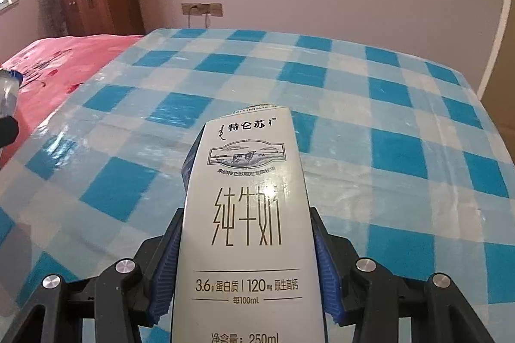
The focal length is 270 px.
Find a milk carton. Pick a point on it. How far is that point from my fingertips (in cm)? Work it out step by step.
Where the fingertips would meet: pixel (252, 221), depth ≈ 12.9 cm
Milk carton: pixel (248, 229), depth ≈ 9.8 cm
Ahead = object depth - fingertip depth = 9.8 - 12.9 = -3.1 cm
Right of the fingertips ≈ -0.2 cm
Down from the fingertips ≈ -0.5 cm
Distance = √(ahead² + right² + down²) = √((-3.1)² + (-0.2)² + (-0.5)²) = 3.1 cm
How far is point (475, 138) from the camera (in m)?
0.230
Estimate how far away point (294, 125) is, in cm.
24.8
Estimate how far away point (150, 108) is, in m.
0.277
